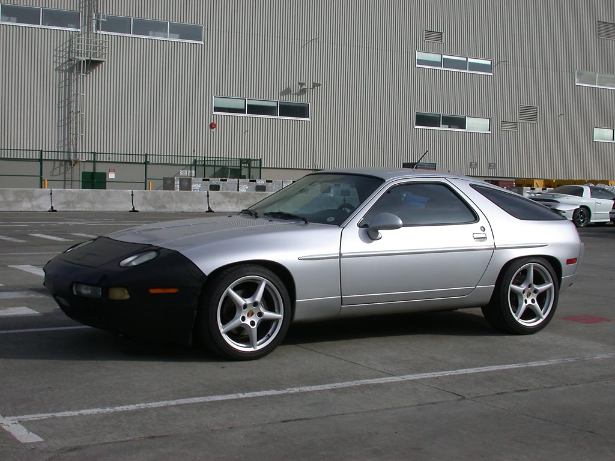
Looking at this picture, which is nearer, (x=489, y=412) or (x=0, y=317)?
(x=489, y=412)

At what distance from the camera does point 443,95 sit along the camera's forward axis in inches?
1598

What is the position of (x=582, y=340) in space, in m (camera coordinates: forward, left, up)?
(6.58, -2.39, -0.95)

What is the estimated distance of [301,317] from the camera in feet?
18.5

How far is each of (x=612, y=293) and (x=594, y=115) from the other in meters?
38.6

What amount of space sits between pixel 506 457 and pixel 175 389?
2041mm

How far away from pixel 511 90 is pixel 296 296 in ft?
129

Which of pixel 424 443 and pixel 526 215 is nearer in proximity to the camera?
pixel 424 443

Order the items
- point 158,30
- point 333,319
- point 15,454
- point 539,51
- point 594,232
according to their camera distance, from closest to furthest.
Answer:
point 15,454 < point 333,319 < point 594,232 < point 158,30 < point 539,51

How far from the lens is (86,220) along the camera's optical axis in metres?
20.4

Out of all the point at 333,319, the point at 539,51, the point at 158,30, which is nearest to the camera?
the point at 333,319

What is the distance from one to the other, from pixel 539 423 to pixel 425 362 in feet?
4.64

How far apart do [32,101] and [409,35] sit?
1892 cm

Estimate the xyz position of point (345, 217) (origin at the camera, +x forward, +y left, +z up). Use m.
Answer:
(5.94, -0.30, 0.10)

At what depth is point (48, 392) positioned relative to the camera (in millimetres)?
4539

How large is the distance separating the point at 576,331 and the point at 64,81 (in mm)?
30925

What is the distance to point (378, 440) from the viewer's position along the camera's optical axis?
3.91 meters

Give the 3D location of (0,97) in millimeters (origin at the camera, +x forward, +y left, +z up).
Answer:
(32844, 13315, 5766)

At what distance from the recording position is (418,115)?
132 feet

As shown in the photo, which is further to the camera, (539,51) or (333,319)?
(539,51)

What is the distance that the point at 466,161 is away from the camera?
41.9 m

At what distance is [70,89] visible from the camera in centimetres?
3384

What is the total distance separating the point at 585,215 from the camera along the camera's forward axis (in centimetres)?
2394
